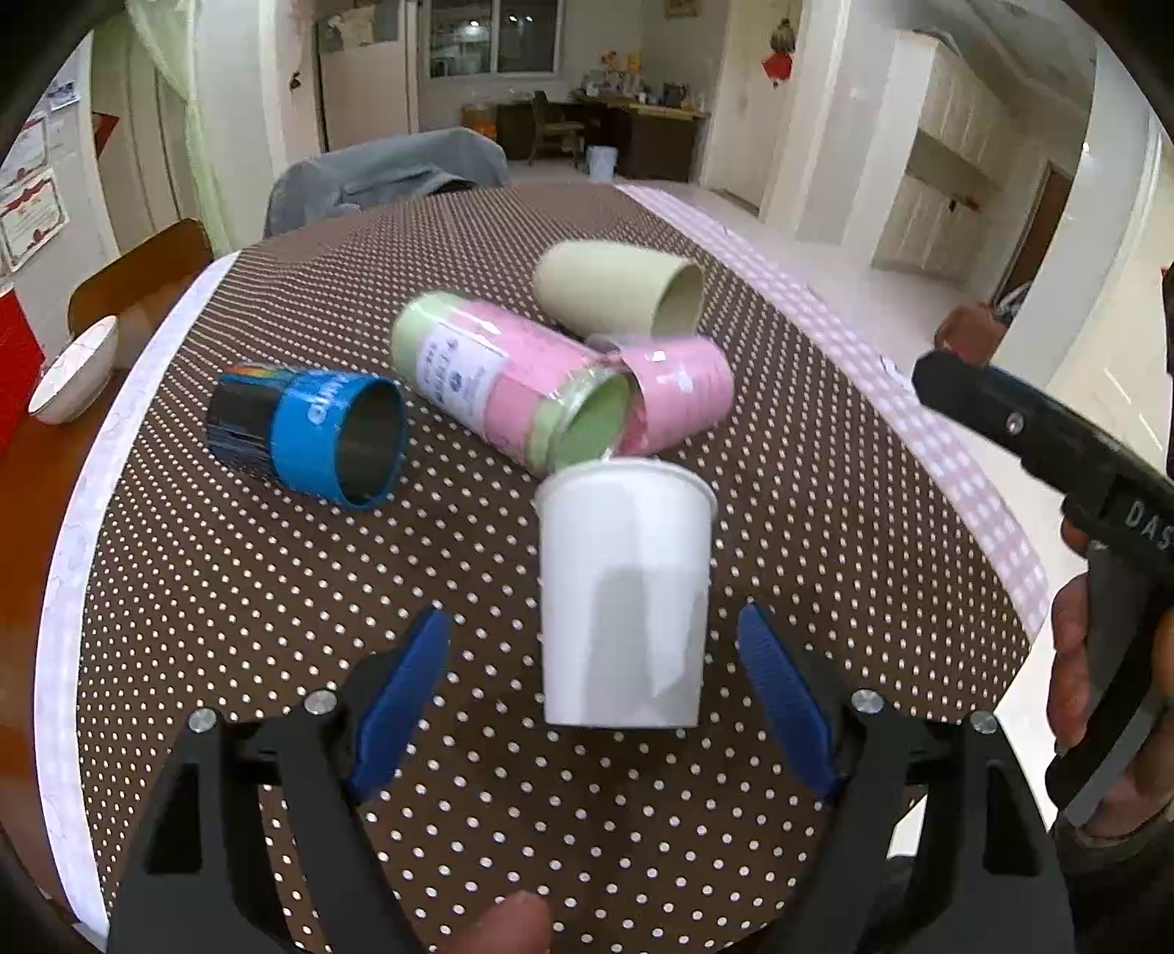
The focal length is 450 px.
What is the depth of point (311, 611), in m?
0.18
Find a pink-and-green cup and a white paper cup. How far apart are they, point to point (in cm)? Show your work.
Pink-and-green cup: at (506, 382), depth ≈ 19.4 cm
White paper cup: at (624, 595), depth ≈ 13.8 cm
Difference across the image ≈ 9.4 cm
Depth difference = 19.4 − 13.8 = 5.6 cm
Total distance = √(difference across the image² + depth difference²) = √(9.4² + 5.6²) = 10.9 cm
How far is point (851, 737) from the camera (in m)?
0.06
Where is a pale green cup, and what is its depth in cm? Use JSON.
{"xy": [616, 290], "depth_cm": 25.7}
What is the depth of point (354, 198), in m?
0.64
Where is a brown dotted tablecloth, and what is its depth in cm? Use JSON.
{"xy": [220, 588], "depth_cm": 17.5}
